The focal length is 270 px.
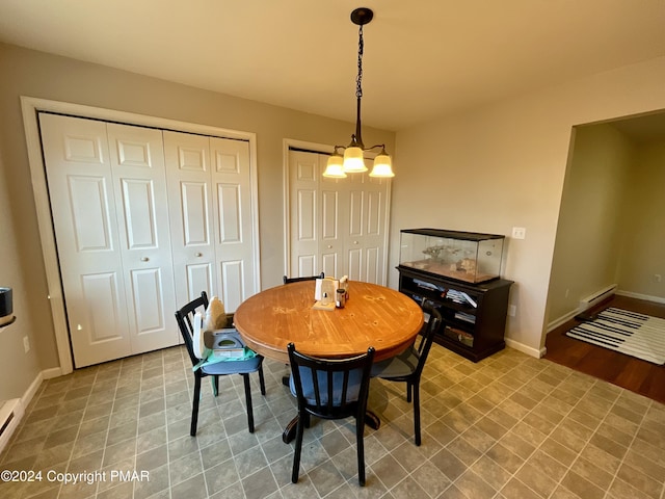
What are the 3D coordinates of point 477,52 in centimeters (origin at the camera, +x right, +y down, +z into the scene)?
(102, -138, 188)

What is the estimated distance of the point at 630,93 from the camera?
2.01 metres

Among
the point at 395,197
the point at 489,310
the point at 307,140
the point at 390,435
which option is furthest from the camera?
the point at 395,197

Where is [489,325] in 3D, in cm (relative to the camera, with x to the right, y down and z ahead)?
(154, 75, 263)

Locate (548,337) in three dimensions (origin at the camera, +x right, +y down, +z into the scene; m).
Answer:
(2.48, 1.01, 3.08)

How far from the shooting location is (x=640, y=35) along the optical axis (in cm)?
165

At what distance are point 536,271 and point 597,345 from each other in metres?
1.23

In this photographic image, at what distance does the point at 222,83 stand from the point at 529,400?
12.1 feet

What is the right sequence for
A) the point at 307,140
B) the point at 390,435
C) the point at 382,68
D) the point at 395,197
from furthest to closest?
the point at 395,197 > the point at 307,140 > the point at 382,68 > the point at 390,435

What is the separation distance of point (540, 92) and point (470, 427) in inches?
114

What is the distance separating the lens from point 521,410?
6.41ft

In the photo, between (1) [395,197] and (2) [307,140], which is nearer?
(2) [307,140]

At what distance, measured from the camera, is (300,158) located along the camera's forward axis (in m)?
3.17

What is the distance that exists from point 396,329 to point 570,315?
356cm

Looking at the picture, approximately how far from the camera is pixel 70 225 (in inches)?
85.4

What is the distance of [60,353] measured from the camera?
2250 mm

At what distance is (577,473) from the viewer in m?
1.48

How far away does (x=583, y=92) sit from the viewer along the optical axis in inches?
87.2

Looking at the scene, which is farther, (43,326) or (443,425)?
(43,326)

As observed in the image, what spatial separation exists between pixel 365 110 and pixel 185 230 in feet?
7.68

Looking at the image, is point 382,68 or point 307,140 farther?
point 307,140

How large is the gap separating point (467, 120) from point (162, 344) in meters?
4.05

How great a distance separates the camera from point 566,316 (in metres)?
3.53
